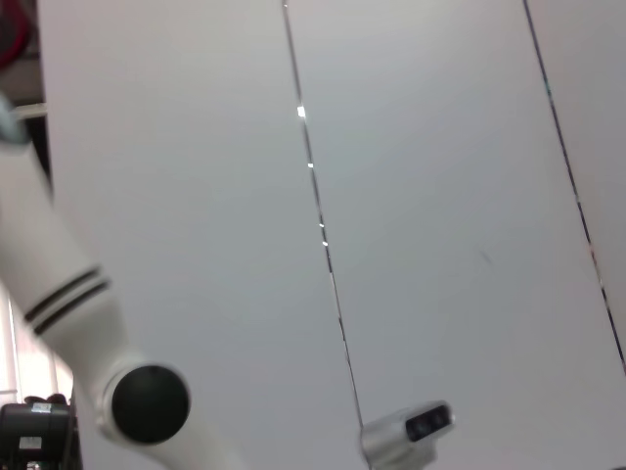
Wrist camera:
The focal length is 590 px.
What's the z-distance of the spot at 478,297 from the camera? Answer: 35.2 inches
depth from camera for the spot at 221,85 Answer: 36.6 inches
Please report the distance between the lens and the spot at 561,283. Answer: 35.5 inches
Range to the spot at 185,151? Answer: 35.7 inches
